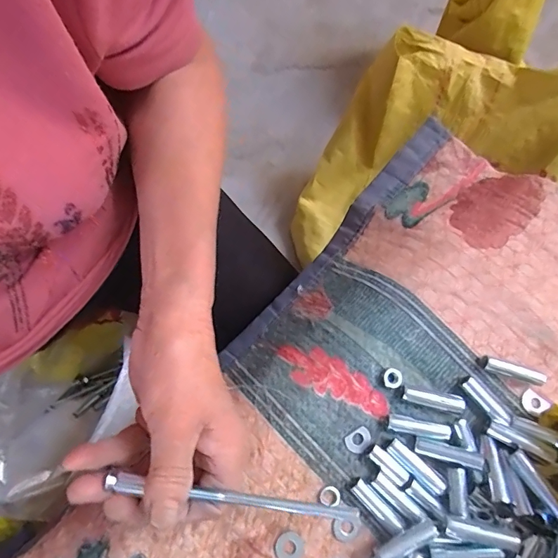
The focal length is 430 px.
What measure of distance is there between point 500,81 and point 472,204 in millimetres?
373

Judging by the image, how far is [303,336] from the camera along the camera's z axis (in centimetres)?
32.9

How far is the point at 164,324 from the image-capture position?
0.244 m

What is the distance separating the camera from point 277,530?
0.283m

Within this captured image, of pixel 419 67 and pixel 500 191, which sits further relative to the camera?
pixel 419 67

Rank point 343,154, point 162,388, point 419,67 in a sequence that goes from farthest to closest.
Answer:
point 343,154 → point 419,67 → point 162,388

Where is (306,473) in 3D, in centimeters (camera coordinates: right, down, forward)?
(1.9, 13.2, 29.1)

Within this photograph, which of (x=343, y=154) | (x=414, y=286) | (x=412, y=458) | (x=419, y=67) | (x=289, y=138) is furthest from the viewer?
(x=289, y=138)

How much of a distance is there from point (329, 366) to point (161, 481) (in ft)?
0.440

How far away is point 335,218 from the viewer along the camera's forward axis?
774mm

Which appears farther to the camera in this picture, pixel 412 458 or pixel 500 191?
pixel 500 191

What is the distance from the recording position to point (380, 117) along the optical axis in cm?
61.4

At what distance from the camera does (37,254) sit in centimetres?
31.3

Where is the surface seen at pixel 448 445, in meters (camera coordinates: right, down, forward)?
(0.115, 0.113, 0.289)

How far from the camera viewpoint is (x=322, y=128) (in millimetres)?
861

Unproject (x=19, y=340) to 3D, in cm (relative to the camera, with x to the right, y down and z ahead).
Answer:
(-20.0, 4.7, 33.0)

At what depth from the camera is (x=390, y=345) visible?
311 millimetres

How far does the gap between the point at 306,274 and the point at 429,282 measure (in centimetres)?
10.7

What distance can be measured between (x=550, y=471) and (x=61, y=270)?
37.5cm

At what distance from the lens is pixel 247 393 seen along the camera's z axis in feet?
1.026

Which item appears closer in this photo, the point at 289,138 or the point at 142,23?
the point at 142,23

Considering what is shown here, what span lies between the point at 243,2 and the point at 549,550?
1008 mm

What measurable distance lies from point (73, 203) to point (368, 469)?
10.23 inches
